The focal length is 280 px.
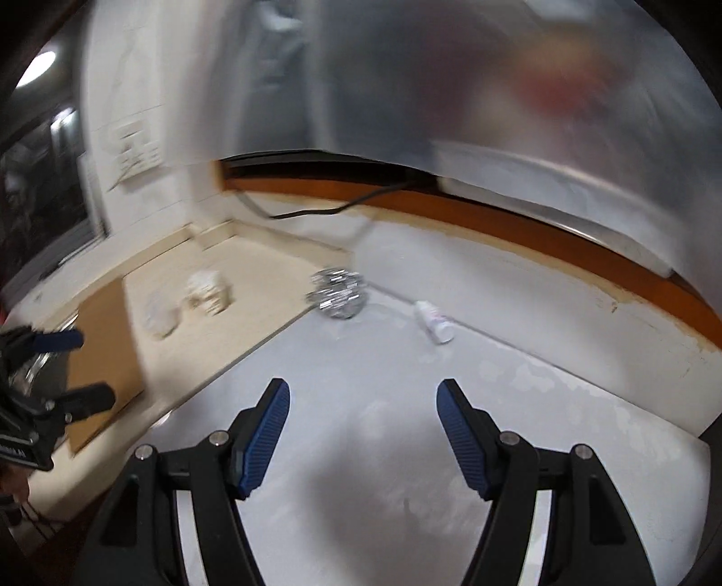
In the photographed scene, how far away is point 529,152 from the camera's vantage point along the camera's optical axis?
143 mm

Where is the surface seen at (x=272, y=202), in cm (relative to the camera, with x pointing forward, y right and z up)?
(44.0, -15.5, 18.4)

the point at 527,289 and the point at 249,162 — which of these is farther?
the point at 249,162

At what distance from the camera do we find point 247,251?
20.62 inches

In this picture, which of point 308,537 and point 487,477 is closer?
point 487,477

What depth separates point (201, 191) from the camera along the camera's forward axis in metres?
0.52

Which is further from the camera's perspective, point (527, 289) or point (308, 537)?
point (527, 289)

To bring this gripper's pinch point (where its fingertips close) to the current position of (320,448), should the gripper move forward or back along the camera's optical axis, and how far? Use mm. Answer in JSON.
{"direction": "forward", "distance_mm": 79}

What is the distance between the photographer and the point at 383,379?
26.3 centimetres

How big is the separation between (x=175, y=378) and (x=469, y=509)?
32.8cm

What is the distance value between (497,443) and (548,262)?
208 millimetres

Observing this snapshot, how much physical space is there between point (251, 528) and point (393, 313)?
0.28 m

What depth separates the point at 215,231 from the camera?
572mm

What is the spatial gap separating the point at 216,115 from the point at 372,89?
0.834 feet

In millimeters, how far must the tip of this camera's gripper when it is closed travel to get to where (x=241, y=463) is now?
74

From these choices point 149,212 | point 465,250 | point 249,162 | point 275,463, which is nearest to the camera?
point 275,463

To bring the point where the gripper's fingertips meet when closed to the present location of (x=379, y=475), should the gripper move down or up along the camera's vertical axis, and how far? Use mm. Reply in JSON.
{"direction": "down", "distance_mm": 94}

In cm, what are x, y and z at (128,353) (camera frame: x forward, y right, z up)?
(28.7, -33.4, -6.5)

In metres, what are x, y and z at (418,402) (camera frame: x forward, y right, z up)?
(0.239, 0.052, -0.087)

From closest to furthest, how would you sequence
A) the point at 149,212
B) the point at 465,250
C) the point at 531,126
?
the point at 531,126
the point at 465,250
the point at 149,212

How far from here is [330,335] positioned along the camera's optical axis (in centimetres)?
31.8

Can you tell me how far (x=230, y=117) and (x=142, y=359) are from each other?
0.35 metres

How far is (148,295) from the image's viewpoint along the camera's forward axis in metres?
0.43

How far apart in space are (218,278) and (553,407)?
447 mm

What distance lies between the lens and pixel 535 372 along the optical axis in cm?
24.7

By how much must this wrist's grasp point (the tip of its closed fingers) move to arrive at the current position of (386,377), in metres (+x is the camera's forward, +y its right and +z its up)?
(0.135, 0.024, -0.032)

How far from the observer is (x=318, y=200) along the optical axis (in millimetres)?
366
